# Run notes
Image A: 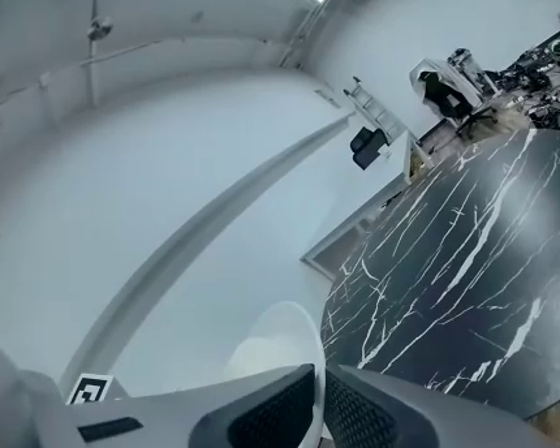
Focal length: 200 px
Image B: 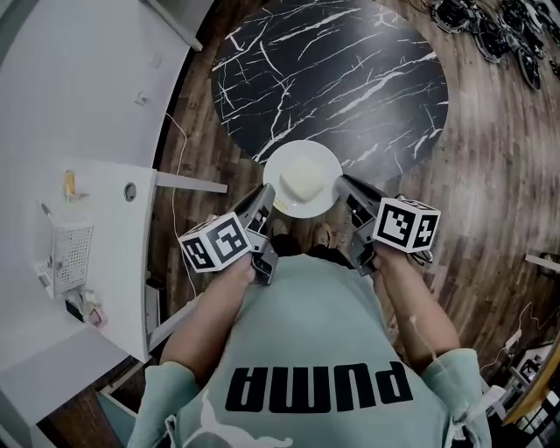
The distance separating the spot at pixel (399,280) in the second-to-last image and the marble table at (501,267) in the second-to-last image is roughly 21.5 cm.
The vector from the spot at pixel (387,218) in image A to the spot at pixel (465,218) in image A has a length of 35.5 cm.
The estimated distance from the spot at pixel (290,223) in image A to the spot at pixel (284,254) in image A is 30.3 cm.
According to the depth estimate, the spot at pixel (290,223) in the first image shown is 165.6 cm from the camera.
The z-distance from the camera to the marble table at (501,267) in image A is 16.2 cm.
